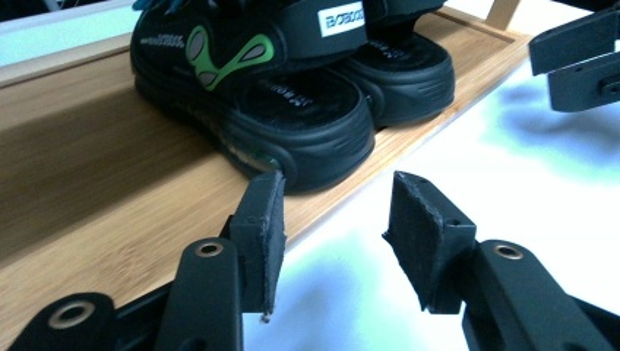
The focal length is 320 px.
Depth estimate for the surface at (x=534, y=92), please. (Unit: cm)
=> 23.4cm
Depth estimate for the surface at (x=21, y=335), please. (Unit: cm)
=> 4.8cm
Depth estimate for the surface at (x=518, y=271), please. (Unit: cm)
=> 6.0cm
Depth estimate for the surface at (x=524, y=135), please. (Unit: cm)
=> 20.1cm
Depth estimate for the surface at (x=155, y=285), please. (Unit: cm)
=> 12.2cm
